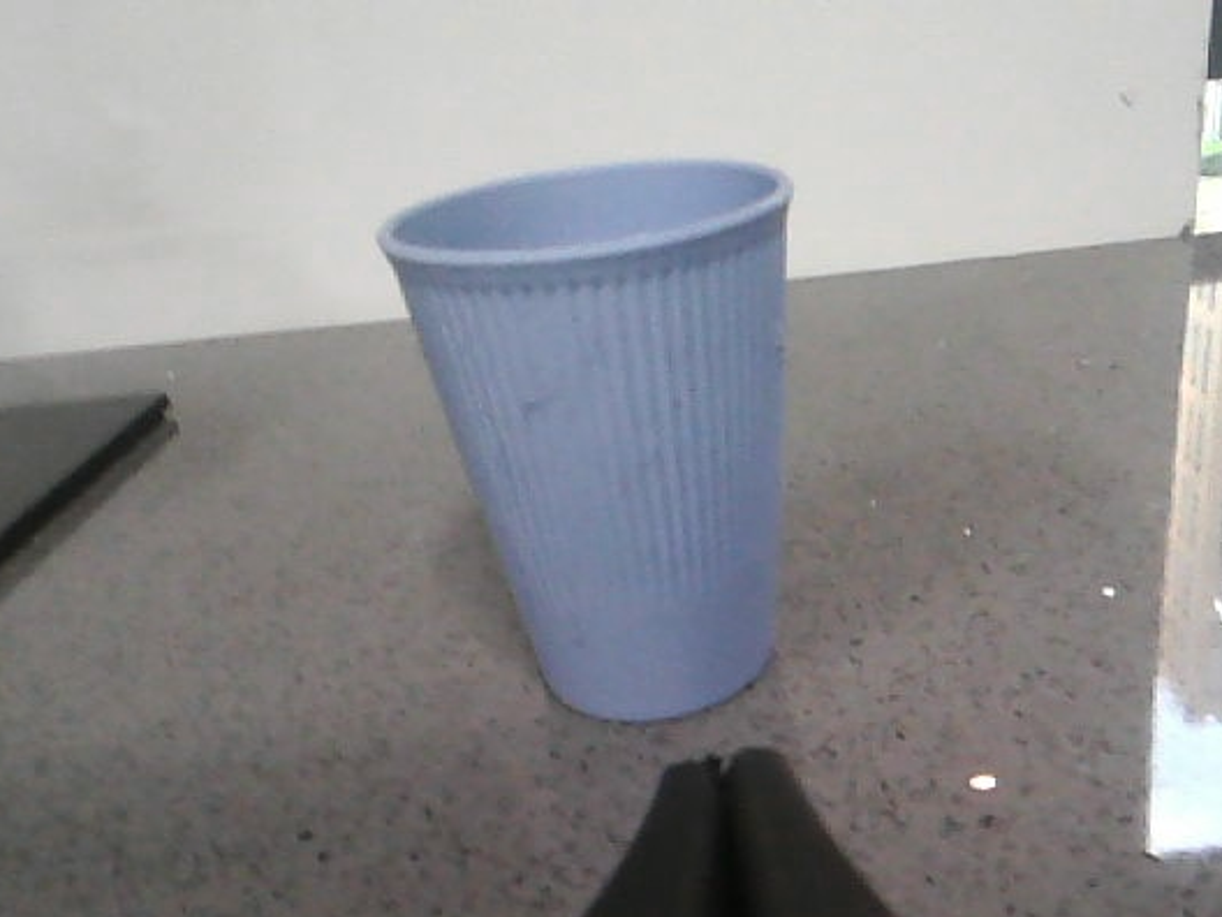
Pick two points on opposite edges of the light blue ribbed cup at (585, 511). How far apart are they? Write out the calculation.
True span: about 12.1 cm
Edges: (585, 170), (585, 712)
Span in pixels = 712 - 170 = 542 px
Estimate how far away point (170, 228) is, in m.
0.548
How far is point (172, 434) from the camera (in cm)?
45.2
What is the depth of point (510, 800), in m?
0.233
